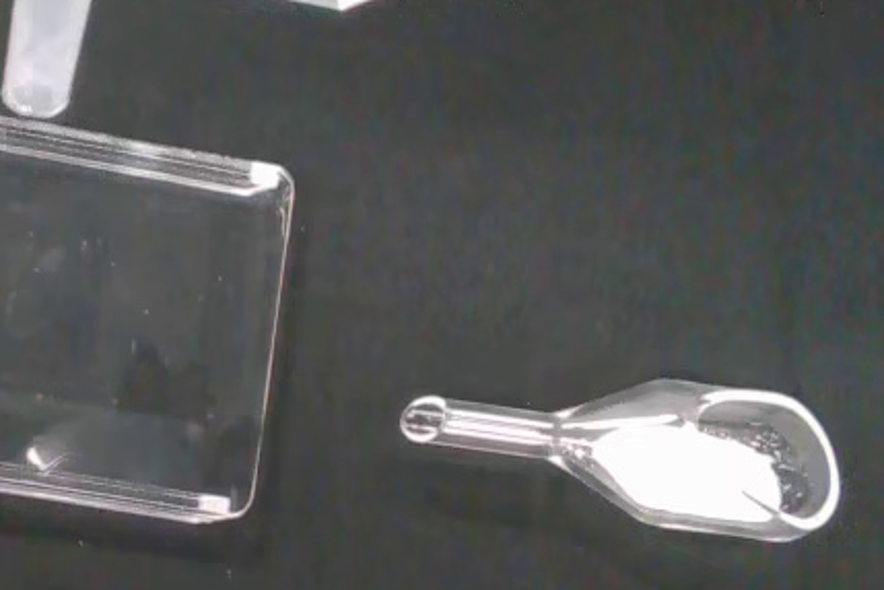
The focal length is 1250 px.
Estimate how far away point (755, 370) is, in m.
0.332
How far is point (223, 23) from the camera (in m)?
0.353
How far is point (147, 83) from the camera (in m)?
0.341
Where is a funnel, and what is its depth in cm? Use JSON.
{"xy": [697, 459], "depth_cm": 31.1}
